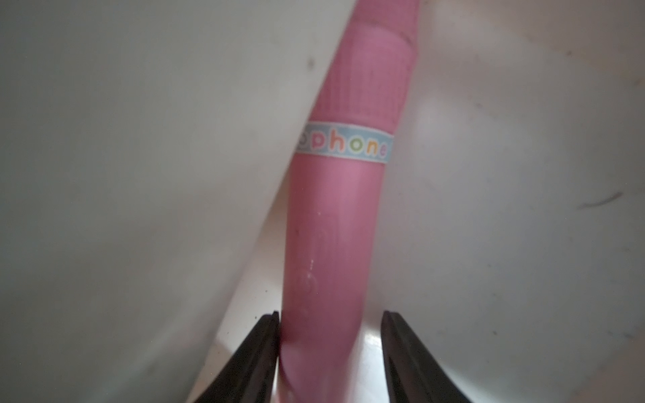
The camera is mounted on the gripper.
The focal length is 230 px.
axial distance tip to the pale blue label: 6 millimetres
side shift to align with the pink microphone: right 3 millimetres
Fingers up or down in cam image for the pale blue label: up
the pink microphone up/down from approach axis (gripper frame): up 53 millimetres
